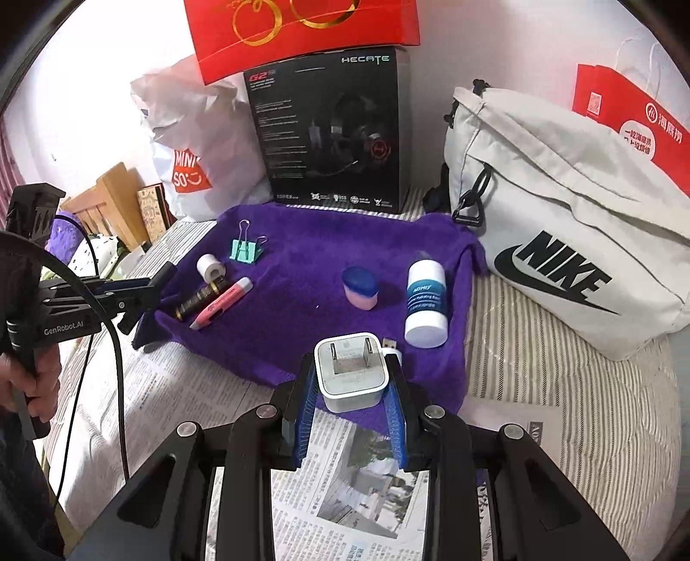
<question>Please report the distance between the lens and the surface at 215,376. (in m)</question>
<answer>0.224 metres</answer>
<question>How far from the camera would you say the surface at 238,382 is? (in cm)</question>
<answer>21.9 centimetres</answer>
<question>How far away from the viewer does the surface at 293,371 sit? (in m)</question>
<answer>0.219 metres</answer>
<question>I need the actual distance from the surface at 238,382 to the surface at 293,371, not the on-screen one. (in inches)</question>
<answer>2.2 inches</answer>
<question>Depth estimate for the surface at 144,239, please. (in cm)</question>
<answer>71.0 centimetres</answer>
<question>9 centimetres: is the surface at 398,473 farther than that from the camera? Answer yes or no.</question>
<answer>Yes</answer>
